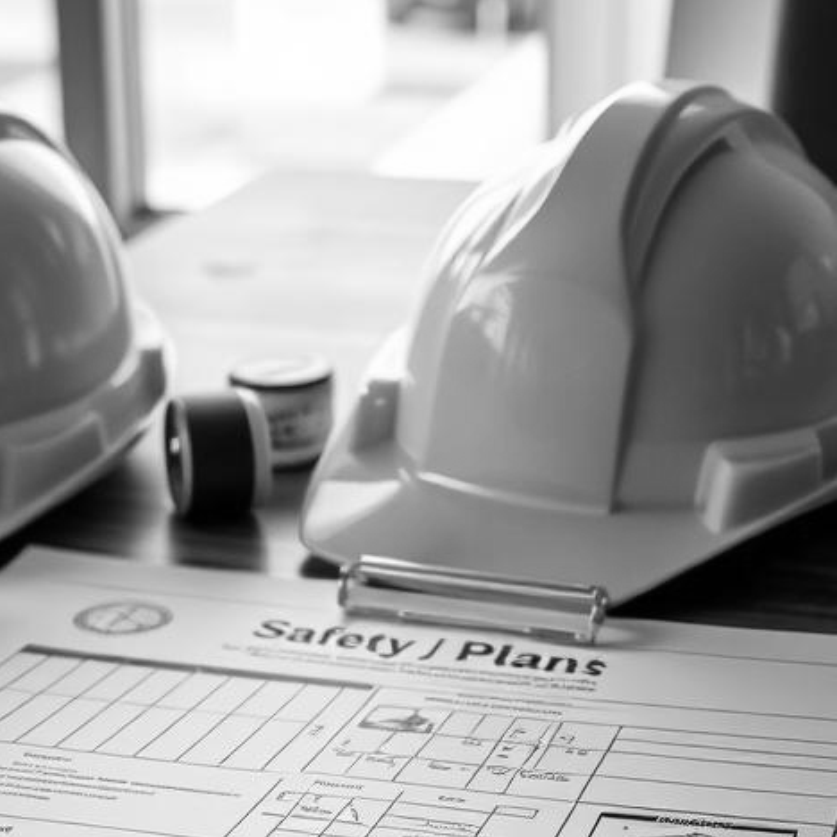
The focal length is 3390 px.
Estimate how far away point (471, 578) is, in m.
1.519
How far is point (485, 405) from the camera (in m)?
1.547
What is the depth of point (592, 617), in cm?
148.8
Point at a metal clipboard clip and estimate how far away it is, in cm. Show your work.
Location: (473, 600)
Opposite edges: (342, 583), (605, 614)
Size in the image = sqrt((605 - 342)**2 + (614 - 583)**2) = 265 px
True size ~ 11.8 cm
Distance = focal length * true size / size in the image = 3390 * 11.8 / 265 = 151.0 cm
